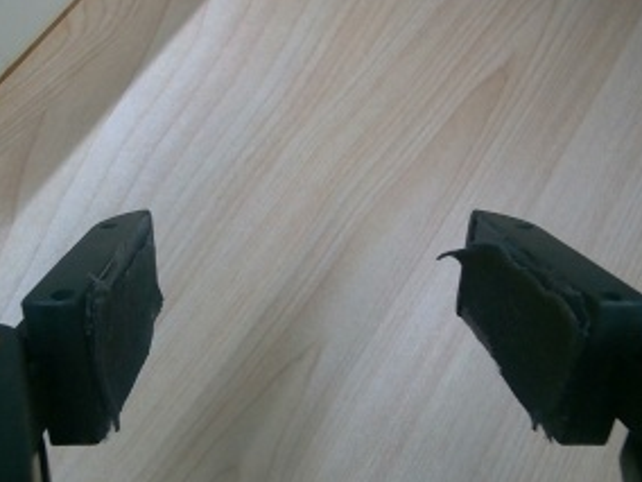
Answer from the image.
Query: Need depth of the tabletop located at (326, 150) from the camera.
Options: 19.3cm | 11.2cm
Result: 19.3cm
Query: Need depth of the point at (588, 390) from the camera.
Options: 7.9cm | 3.8cm | 1.8cm
Result: 7.9cm
Query: Need depth of the point at (322, 374) from the camera.
Options: 10.3cm | 16.8cm | 27.4cm | 44.8cm
Result: 16.8cm
Query: Need depth of the point at (53, 53) from the camera.
Options: 18.5cm | 9.2cm | 4.6cm
Result: 18.5cm
